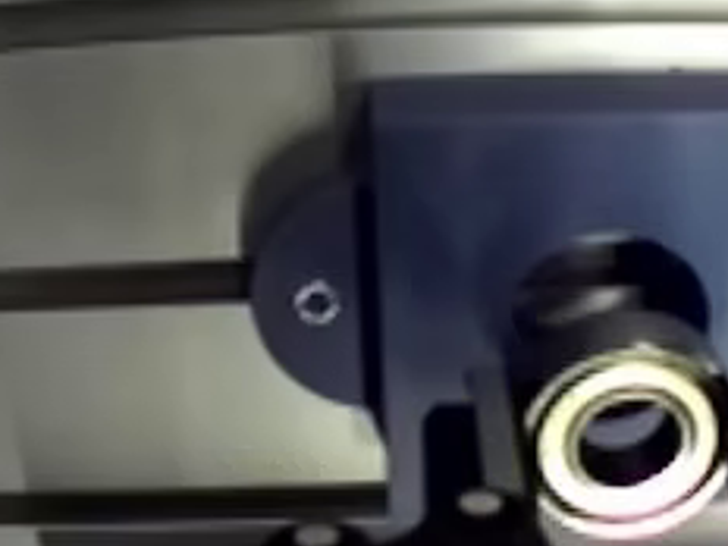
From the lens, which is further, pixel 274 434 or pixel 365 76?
pixel 274 434

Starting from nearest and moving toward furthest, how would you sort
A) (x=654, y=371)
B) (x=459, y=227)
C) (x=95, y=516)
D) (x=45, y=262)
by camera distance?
1. (x=654, y=371)
2. (x=459, y=227)
3. (x=45, y=262)
4. (x=95, y=516)

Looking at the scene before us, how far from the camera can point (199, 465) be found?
235 millimetres

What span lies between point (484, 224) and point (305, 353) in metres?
0.04

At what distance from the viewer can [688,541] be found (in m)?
0.24

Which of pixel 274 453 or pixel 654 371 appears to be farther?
pixel 274 453

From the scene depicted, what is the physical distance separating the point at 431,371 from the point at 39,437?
0.09 meters

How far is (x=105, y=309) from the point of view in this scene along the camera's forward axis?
0.726 ft

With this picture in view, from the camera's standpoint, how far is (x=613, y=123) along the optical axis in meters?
0.18

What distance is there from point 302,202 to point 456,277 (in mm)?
31

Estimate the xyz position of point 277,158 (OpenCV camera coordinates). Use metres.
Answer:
(-0.015, -0.020, 0.209)

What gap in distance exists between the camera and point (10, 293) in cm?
22.4

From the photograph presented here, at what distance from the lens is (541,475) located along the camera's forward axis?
0.575 feet

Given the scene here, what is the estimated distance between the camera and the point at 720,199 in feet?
0.62

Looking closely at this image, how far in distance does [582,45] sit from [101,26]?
0.271 ft

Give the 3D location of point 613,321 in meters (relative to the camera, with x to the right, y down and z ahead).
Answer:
(0.037, 0.007, 0.175)

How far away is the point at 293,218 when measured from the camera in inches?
8.04
